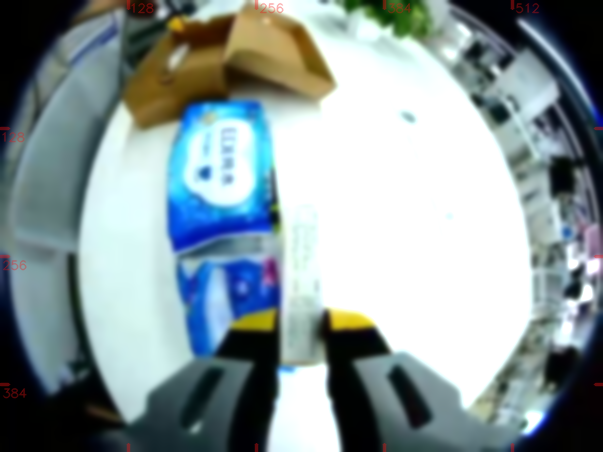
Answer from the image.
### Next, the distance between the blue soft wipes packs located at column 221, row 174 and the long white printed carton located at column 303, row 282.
13.1 cm

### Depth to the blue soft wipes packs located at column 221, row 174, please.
18.0 cm

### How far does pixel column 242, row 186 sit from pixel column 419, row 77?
63.6 cm

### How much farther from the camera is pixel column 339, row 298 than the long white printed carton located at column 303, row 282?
8.6 cm

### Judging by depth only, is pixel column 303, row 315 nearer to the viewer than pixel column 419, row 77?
yes

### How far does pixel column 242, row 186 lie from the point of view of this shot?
18.2 cm

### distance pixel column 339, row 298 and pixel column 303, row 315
11.0 cm

